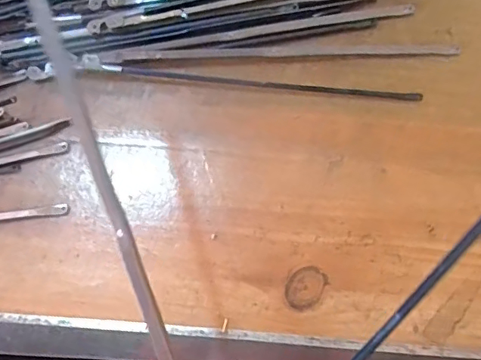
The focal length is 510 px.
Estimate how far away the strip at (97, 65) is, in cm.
24.6
